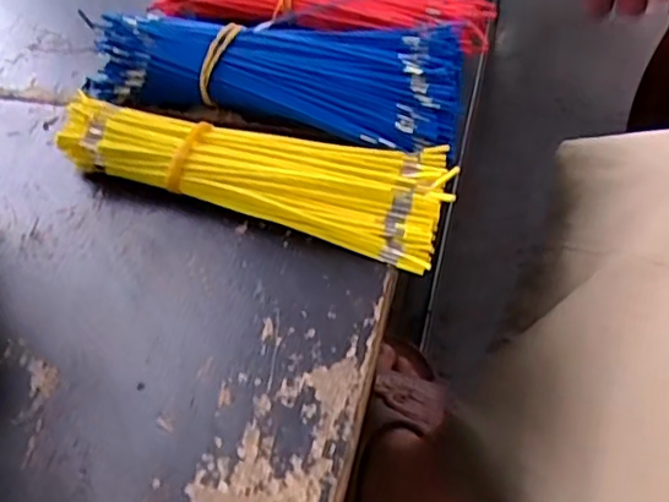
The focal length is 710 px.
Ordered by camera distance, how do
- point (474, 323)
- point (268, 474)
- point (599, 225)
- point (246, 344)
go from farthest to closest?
point (474, 323) → point (599, 225) → point (246, 344) → point (268, 474)

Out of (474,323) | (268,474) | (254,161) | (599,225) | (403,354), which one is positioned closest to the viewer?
(268,474)

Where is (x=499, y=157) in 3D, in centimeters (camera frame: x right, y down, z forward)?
(26.4, -15.0, 113.1)

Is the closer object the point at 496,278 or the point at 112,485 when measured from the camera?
the point at 112,485

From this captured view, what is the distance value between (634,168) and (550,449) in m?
0.197

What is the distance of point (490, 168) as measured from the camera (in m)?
1.100

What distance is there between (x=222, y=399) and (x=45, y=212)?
180mm

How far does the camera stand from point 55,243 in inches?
16.55

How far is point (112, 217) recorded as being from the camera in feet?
1.406

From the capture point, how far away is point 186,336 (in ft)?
1.226

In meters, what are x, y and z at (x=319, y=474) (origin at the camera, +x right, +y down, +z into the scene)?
(-0.007, 0.100, 0.317)

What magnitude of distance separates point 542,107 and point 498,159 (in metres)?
0.174

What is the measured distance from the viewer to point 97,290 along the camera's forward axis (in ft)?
1.303

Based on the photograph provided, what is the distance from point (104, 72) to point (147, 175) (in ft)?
0.312

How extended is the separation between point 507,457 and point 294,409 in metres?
0.180

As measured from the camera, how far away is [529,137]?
46.16 inches

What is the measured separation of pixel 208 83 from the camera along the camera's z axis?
0.453m

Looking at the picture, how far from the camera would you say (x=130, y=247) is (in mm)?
414

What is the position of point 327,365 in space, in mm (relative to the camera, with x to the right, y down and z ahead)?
(-3, 57, 350)

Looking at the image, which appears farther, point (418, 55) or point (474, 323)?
point (474, 323)

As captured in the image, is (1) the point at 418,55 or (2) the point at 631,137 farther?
(2) the point at 631,137

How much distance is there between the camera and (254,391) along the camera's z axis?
0.345 meters

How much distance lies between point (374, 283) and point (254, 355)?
0.074 m
